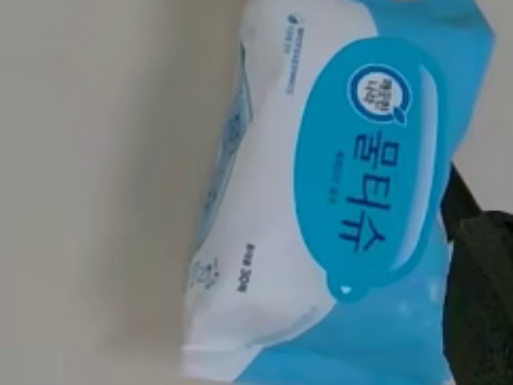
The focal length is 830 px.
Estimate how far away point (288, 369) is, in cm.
26.1
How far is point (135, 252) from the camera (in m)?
0.28
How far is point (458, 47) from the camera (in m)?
0.27
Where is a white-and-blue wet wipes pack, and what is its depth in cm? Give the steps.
Position in the image: (318, 273)
Endpoints: (216, 161), (437, 208)
Apparent size = sqrt((437 - 216)**2 + (208 - 161)**2) = 226 px
True size ~ 7.0 cm
Depth = focal length * true size / apparent size = 830 * 7.0 / 226 = 25.7 cm
